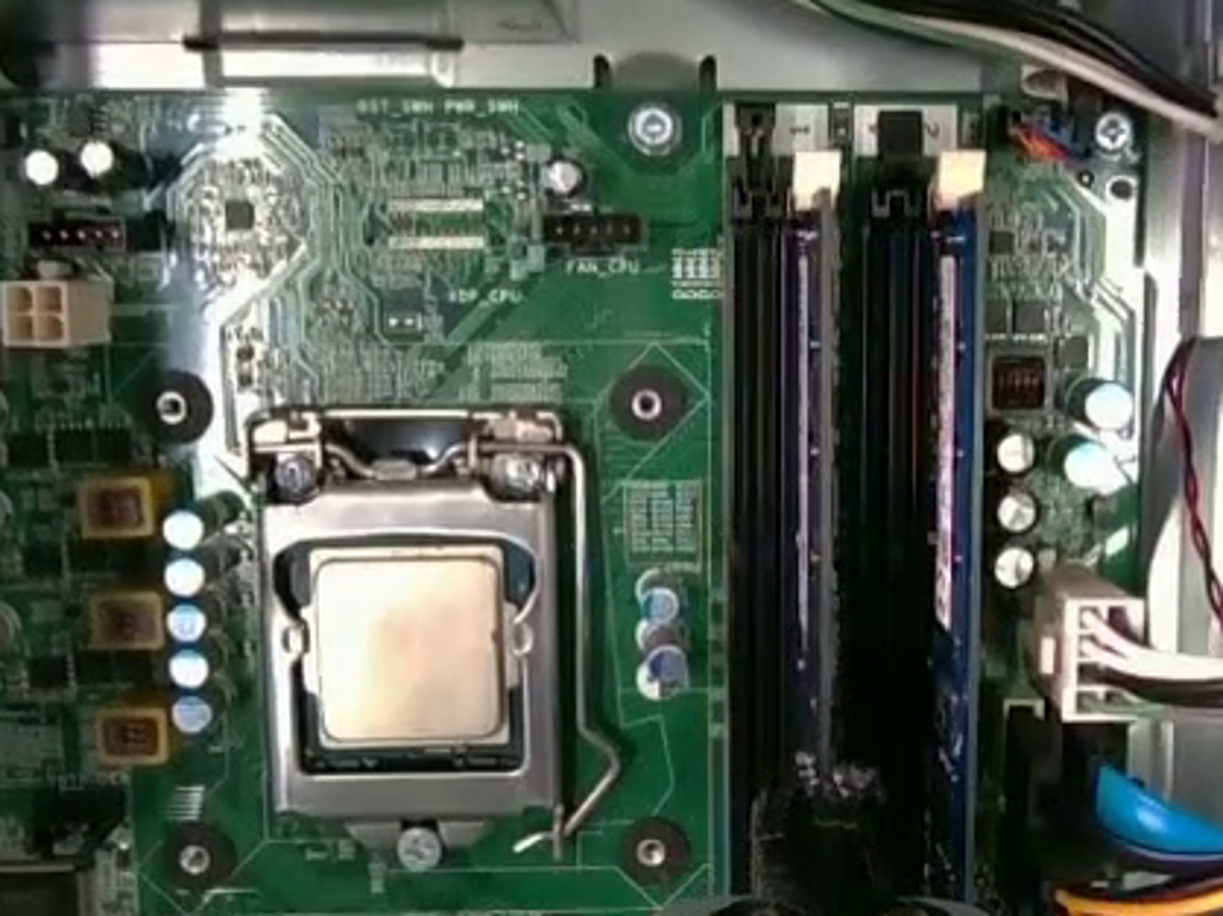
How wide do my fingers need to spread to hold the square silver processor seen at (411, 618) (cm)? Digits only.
3.0

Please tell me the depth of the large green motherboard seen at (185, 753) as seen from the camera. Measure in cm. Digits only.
18.9

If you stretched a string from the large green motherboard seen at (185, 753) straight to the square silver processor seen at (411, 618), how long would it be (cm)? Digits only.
4.6

